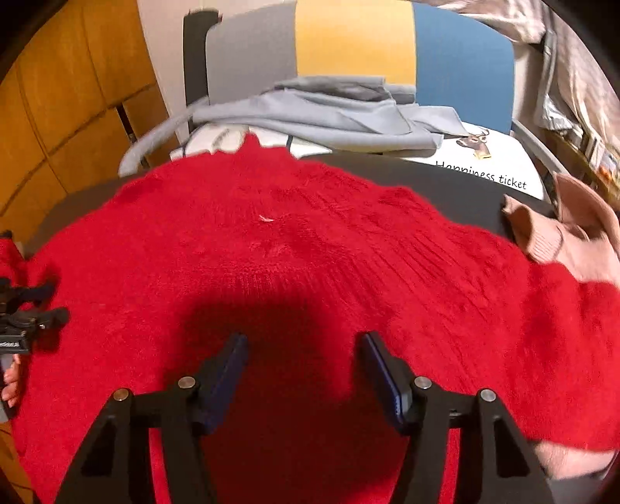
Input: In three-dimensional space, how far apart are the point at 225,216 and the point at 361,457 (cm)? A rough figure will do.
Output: 20 cm
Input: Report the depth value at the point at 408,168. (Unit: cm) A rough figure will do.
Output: 24 cm
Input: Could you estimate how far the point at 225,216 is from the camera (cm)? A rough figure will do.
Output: 19 cm
